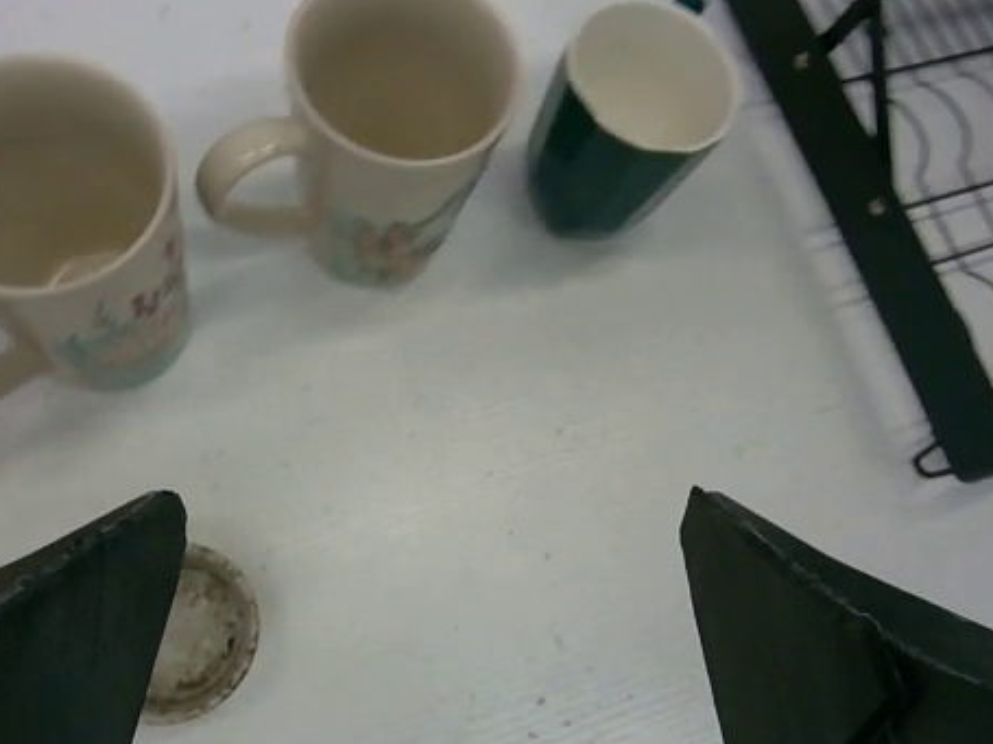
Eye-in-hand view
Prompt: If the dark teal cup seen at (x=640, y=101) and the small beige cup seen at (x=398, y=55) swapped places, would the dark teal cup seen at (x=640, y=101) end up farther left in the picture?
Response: Yes.

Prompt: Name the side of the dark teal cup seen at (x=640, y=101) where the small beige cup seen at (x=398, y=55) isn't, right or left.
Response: Right.

